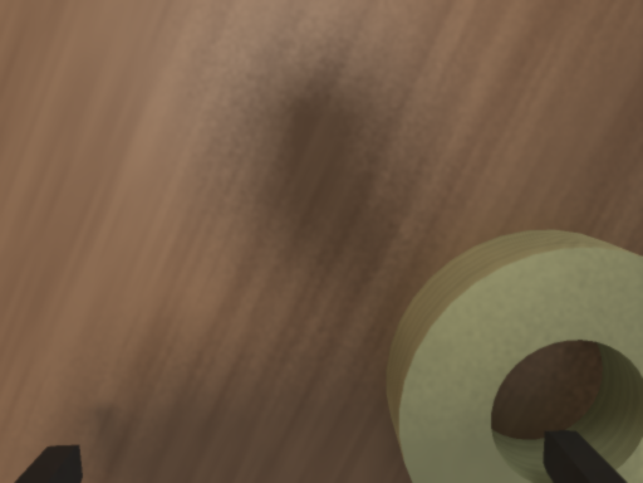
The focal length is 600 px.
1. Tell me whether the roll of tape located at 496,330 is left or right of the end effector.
right
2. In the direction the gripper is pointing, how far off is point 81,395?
2.1 centimeters
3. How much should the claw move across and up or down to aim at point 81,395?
5.3 centimeters left and 0.3 centimeters up
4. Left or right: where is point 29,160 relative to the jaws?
left
